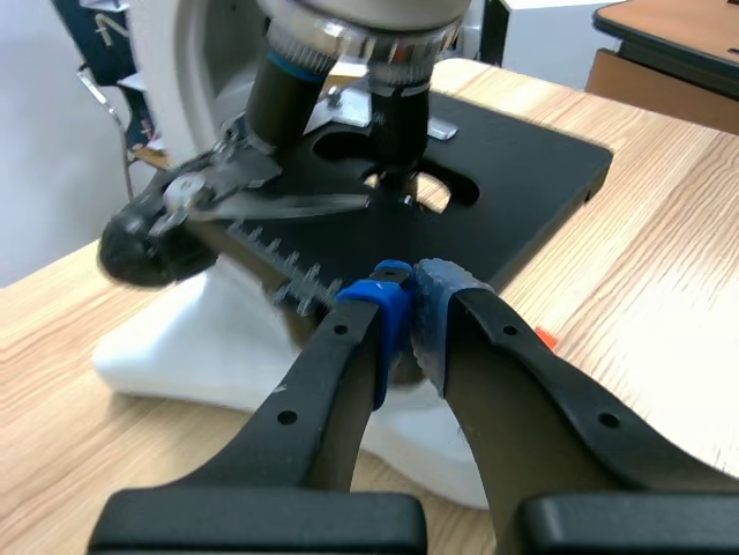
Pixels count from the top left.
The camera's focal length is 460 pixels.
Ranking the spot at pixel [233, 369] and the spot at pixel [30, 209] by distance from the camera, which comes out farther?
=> The spot at pixel [30, 209]
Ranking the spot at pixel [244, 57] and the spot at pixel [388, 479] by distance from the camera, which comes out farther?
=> The spot at pixel [388, 479]
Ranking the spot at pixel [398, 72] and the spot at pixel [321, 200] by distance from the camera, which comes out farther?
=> The spot at pixel [321, 200]
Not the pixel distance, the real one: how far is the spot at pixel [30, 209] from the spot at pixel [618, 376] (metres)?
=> 1.494 meters
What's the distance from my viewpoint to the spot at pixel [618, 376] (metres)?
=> 0.321 meters
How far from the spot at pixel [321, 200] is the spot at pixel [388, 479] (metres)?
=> 0.189 meters
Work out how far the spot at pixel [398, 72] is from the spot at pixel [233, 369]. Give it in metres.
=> 0.204 meters
